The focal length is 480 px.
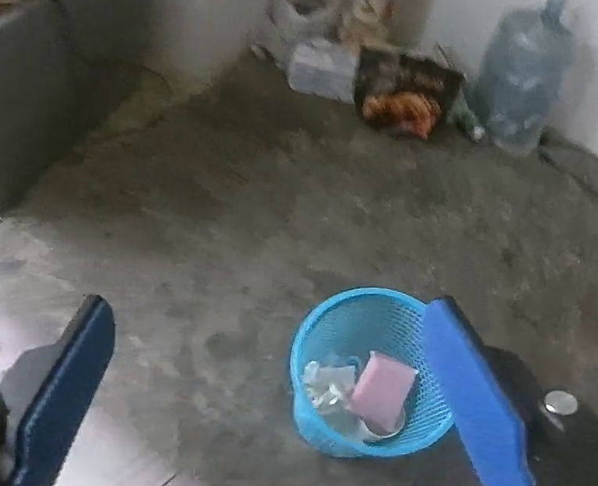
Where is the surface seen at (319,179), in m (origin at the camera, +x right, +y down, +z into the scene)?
(0.049, -0.151, 1.136)

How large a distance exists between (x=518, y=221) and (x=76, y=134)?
1143 mm

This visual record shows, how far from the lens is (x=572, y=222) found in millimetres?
1233

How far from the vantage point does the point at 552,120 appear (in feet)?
4.823

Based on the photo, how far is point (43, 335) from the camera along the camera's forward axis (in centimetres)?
77.0

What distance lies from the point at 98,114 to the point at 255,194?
0.441m

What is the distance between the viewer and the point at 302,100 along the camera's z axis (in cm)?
131.3

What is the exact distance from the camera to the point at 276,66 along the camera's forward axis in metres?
1.402

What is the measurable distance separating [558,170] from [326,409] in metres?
1.132

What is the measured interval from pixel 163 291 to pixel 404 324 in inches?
17.59

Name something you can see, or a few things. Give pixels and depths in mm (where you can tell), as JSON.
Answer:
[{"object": "blue mesh basket", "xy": [330, 438]}, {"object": "grey cabinet", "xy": [7, 112], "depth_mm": 778}, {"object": "pink sponge", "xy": [380, 388], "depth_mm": 716}]

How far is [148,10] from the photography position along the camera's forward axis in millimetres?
1067

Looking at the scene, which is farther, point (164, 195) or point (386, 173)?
point (386, 173)

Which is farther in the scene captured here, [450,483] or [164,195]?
[164,195]

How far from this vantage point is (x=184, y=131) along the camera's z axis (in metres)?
1.151

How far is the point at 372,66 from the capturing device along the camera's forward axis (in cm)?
119.7

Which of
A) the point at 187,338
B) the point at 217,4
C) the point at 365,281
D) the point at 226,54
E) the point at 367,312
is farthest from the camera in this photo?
the point at 226,54

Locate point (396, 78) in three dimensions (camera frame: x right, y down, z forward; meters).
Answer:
(0.260, -0.424, 1.183)
